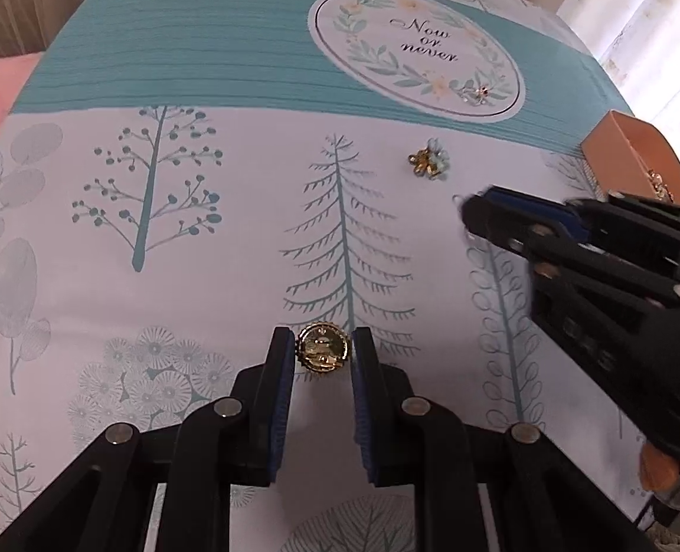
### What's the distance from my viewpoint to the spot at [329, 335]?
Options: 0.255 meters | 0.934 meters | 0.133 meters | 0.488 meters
0.133 meters

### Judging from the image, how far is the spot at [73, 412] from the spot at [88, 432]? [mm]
12 millimeters

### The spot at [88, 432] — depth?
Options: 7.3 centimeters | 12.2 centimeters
12.2 centimeters

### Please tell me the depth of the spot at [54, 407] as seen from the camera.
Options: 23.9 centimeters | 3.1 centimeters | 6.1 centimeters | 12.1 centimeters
12.1 centimeters

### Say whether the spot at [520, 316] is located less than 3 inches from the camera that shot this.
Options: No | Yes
No

